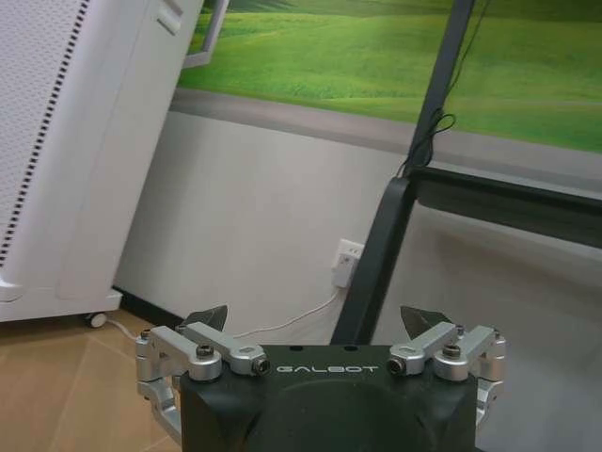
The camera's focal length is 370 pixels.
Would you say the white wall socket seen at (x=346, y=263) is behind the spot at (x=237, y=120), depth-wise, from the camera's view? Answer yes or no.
no
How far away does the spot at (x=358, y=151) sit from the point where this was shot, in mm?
Its depth is about 1012 millimeters.
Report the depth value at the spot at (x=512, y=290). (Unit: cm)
Roughly 84.0 centimeters.
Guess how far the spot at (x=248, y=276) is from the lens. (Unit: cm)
Somewhere near 108.5 centimeters.
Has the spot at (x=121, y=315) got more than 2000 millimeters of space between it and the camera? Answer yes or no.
no
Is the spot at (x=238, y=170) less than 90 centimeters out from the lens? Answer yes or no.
no
